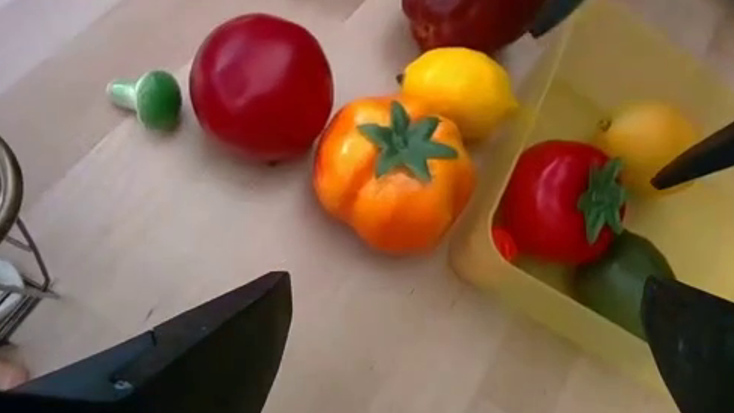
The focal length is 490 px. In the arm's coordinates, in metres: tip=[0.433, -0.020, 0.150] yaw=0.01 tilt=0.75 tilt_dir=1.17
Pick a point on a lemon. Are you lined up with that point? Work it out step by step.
Lemon: at (454, 79)
Where the gripper would land if lowered vertically: (321, 345)
Error right in the picture ≈ 0.056 m
Error up in the picture ≈ 0.138 m
Picture right, in the arm's axes = (cos(yaw), sin(yaw)) = (cos(0.01), sin(0.01)) = (1.000, 0.010)
Picture up, in the arm's axes = (-sin(yaw), cos(yaw)) = (-0.010, 1.000)
Move = error right * picture right + error up * picture up = 0.056 * (1.000, 0.010) + 0.138 * (-0.010, 1.000) = (0.055, 0.139) m
New position = tip + move = (0.433, -0.020) + (0.055, 0.139) = (0.488, 0.119) m
Length of the move = sqrt(0.055^2 + 0.139^2) = 0.149 m
Lined up (within 0.02 m)? 0.149 >= 0.02, so no
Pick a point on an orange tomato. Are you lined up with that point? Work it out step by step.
Orange tomato: at (394, 177)
Where the gripper would land if lowered vertically: (321, 345)
Error right in the picture ≈ 0.018 m
Error up in the picture ≈ 0.070 m
Picture right, in the arm's axes = (cos(yaw), sin(yaw)) = (cos(0.01), sin(0.01)) = (1.000, 0.010)
Picture up, in the arm's axes = (-sin(yaw), cos(yaw)) = (-0.010, 1.000)
Move = error right * picture right + error up * picture up = 0.018 * (1.000, 0.010) + 0.070 * (-0.010, 1.000) = (0.017, 0.070) m
New position = tip + move = (0.433, -0.020) + (0.017, 0.070) = (0.450, 0.050) m
Length of the move = sqrt(0.017^2 + 0.070^2) = 0.072 m
Lined up (within 0.02 m)? 0.072 >= 0.02, so no
